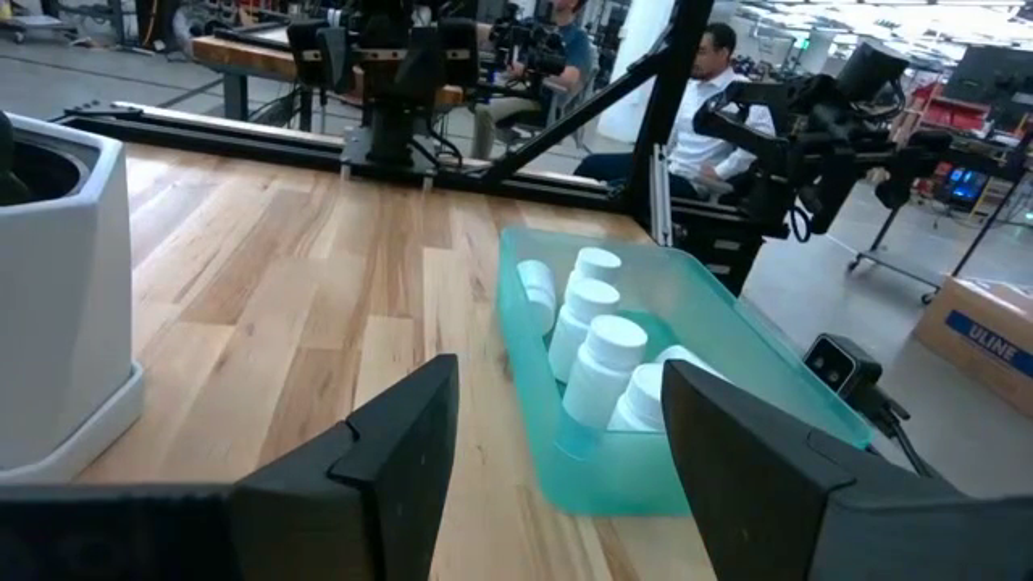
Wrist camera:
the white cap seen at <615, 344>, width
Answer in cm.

3.4cm

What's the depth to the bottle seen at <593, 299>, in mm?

358mm

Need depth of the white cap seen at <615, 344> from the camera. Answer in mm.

314mm

